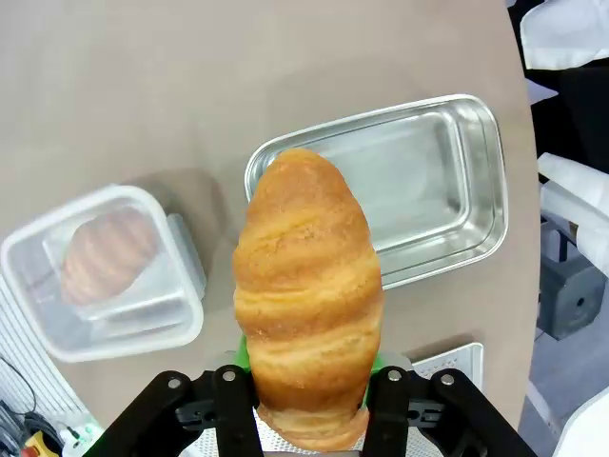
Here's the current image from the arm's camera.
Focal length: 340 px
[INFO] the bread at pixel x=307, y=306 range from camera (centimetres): 10
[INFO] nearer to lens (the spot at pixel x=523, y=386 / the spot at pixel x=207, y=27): spot at pixel x=207, y=27
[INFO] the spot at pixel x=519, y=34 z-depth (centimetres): 34
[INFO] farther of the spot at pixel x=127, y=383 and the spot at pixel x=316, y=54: spot at pixel x=127, y=383
